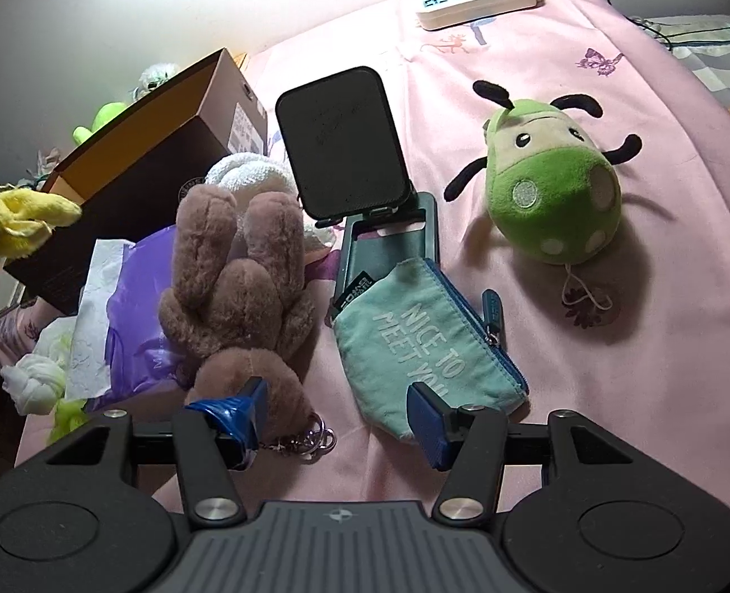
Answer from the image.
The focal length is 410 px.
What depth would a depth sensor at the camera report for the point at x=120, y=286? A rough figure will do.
approximately 28 cm

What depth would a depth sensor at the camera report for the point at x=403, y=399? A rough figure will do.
approximately 21 cm

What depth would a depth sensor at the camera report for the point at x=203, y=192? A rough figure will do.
approximately 24 cm

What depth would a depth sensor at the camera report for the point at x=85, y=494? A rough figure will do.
approximately 5 cm

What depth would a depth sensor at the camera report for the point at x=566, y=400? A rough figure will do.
approximately 19 cm

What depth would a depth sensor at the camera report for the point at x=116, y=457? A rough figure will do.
approximately 7 cm

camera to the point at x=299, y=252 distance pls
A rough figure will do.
approximately 26 cm

